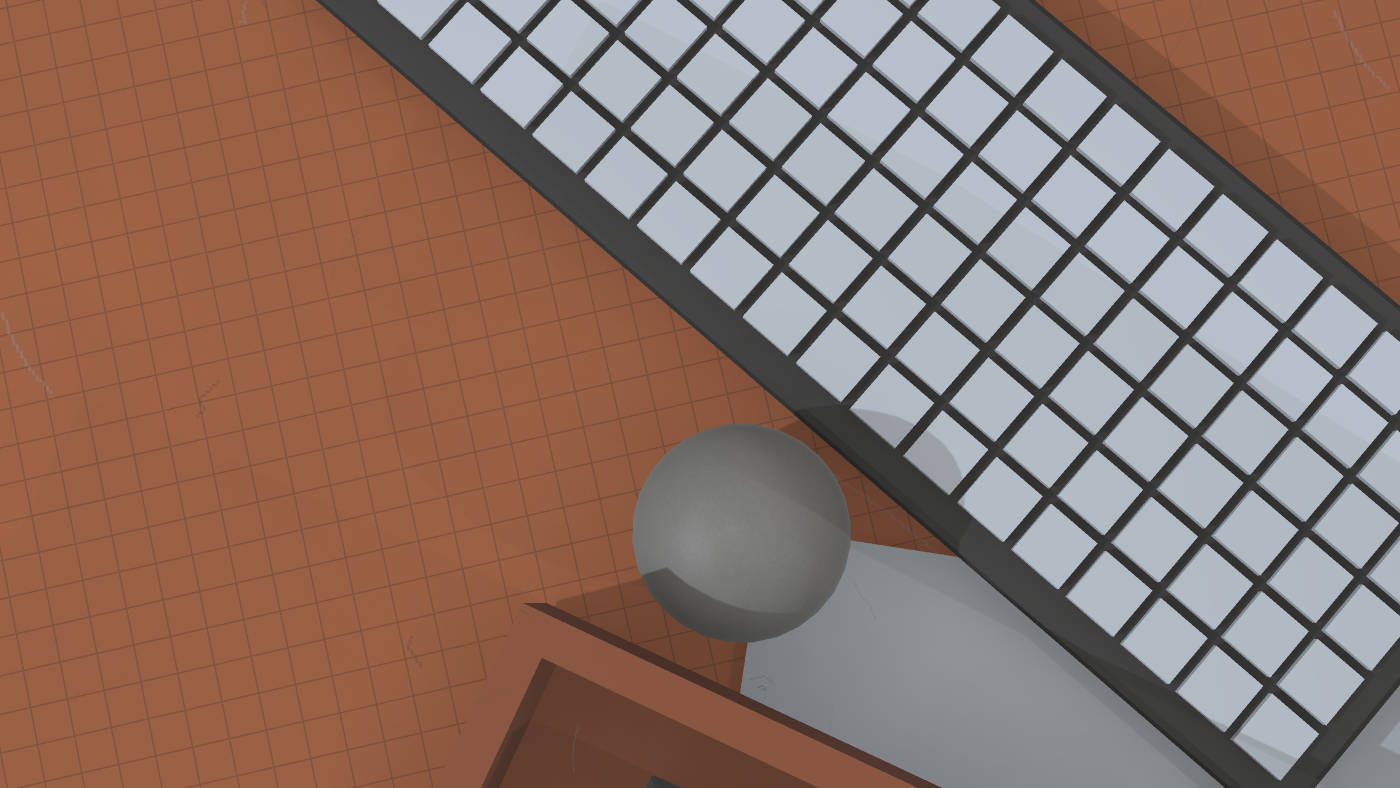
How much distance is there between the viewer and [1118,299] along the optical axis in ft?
1.72

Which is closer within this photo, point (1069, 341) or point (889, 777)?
point (889, 777)

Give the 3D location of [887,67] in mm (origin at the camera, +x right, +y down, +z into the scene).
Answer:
(51, -89, 528)

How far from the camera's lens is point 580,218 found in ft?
1.73

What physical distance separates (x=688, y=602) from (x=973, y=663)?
91 mm

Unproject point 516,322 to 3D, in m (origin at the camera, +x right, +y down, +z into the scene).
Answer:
(-0.051, -0.020, 0.540)

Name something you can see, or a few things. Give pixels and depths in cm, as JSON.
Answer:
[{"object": "ball", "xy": [741, 533], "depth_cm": 47.4}]

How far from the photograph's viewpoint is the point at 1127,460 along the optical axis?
51.6 centimetres

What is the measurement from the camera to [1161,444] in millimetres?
517

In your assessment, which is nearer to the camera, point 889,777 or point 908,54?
point 889,777

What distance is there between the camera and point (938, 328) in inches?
20.48

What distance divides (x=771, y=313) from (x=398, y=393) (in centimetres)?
10.7

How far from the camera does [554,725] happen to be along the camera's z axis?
0.52 meters

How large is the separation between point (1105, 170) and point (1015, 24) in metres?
0.05

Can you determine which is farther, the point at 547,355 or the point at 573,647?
the point at 547,355

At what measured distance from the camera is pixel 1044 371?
519 millimetres

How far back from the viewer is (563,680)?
524 mm
